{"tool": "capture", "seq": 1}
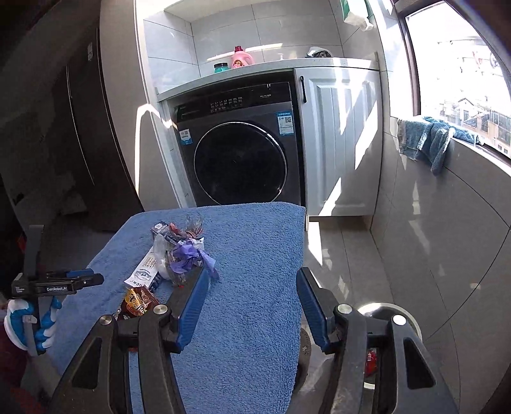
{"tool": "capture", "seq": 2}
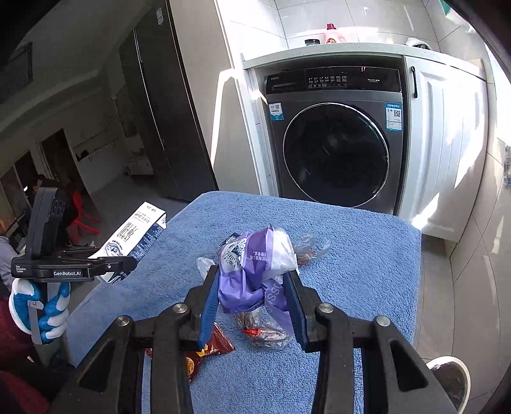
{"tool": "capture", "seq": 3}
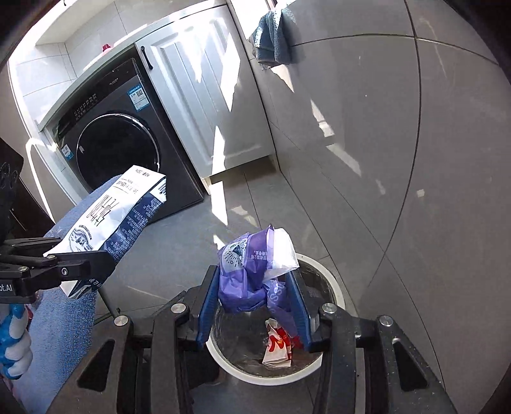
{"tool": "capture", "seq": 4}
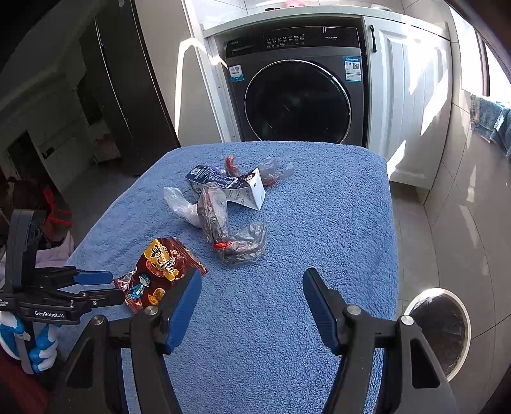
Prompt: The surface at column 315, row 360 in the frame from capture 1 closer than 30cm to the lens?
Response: no

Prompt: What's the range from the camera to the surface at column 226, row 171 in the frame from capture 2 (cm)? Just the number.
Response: 109.5

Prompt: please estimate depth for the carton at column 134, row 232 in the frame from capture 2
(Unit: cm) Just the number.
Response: 23.1

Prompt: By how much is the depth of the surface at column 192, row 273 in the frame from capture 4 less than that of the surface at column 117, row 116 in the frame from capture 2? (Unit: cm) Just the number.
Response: 251.6

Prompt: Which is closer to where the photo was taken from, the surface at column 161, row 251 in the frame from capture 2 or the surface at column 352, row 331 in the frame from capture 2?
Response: surface at column 352, row 331 in the frame from capture 2

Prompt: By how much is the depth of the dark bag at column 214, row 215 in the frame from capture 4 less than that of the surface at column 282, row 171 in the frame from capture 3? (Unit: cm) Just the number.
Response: 75.0

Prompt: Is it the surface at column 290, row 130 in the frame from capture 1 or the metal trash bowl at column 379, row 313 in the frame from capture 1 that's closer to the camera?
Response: metal trash bowl at column 379, row 313 in the frame from capture 1

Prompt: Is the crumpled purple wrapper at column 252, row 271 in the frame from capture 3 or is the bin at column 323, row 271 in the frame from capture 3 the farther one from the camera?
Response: bin

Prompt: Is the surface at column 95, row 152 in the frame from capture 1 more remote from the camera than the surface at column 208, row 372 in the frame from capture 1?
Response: yes

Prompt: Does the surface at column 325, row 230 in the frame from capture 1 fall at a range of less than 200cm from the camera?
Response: yes

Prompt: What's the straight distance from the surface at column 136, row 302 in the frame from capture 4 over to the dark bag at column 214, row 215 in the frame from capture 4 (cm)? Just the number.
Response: 14.6

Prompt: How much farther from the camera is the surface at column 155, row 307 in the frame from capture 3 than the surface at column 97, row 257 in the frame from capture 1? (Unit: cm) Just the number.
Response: 20.4

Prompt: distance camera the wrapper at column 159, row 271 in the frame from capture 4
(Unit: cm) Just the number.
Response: 20.9

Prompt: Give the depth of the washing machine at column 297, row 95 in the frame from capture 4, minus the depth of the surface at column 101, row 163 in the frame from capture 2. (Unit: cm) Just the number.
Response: -260.8

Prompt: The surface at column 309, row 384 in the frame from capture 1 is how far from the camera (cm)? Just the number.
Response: 47.2

